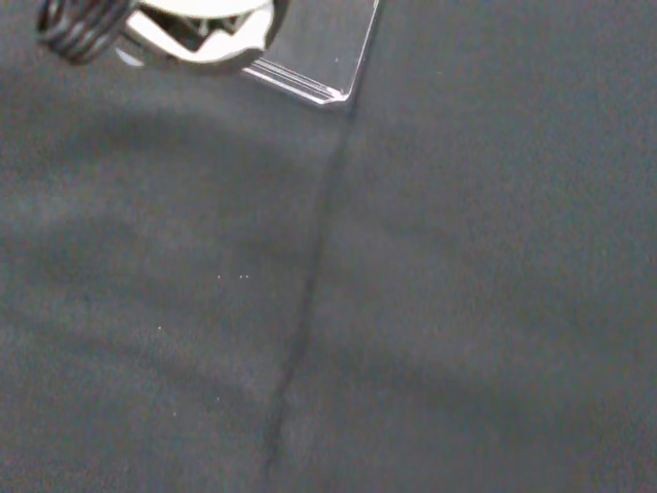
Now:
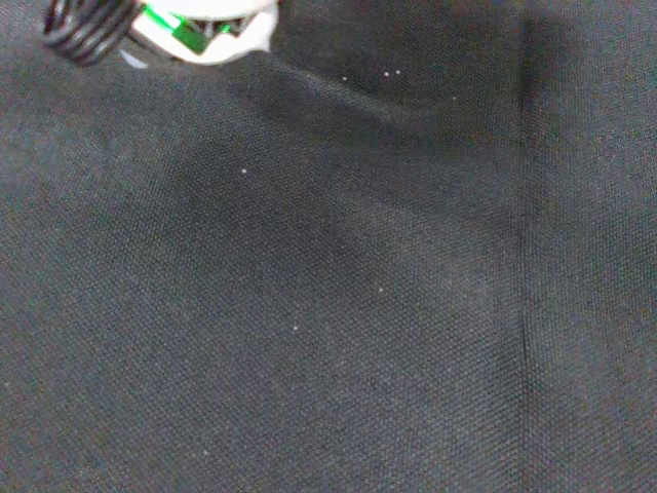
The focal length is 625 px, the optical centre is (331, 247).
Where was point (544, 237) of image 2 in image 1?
[299, 372]
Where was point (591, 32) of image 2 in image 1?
[350, 258]
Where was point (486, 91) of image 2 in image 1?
[288, 288]
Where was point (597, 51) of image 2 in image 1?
[350, 270]
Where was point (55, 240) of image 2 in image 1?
[57, 353]
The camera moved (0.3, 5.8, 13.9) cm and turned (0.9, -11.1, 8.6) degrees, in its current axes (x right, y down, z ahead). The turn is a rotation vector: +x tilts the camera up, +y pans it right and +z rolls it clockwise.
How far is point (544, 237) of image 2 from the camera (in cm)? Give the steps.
Match in image 1: (299, 372)
Lens distortion: small
With the camera's turn undone = (299, 372) rotated by (-0.9, 11.1, -8.6) degrees = (441, 378)
Shift in y = 378 − 237 = 141 px
Pixels from centre = 378 − 247 = 131 px
Depth = (focal length × move down − pixels from centre × move ahead) / shift = (625 × 5.8 − 131 × 13.9) / 141 = (3625 − 1820.9) / 141 = 1804.1 / 141 = 12.8 cm
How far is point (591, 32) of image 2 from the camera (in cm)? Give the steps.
Match in image 1: (350, 258)
Lens distortion: small
With the camera's turn undone = (350, 258) rotated by (-0.9, 11.1, -8.6) degrees = (475, 256)
Shift in y = 256 − 32 = 224 px
Pixels from centre = 256 − 247 = 9 px
Depth = (focal length × move down − pixels from centre × move ahead) / shift = (625 × 5.8 − 9 × 13.9) / 224 = (3625 − 125.1) / 224 = 3499.9 / 224 = 15.6 cm
